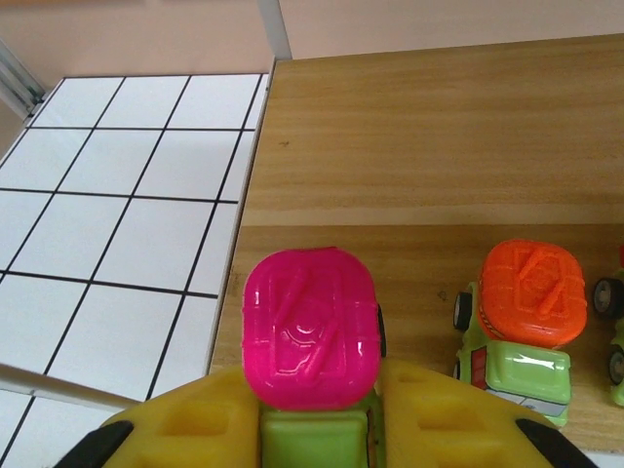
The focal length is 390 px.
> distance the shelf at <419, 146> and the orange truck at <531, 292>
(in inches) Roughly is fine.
4 in.
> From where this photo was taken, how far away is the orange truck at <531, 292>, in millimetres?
102 mm.
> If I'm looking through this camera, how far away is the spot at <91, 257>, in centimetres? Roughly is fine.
38 cm.
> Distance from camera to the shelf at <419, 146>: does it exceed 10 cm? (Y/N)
Y.
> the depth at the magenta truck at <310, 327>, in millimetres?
65 mm.
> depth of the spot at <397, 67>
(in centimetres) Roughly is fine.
21 cm.
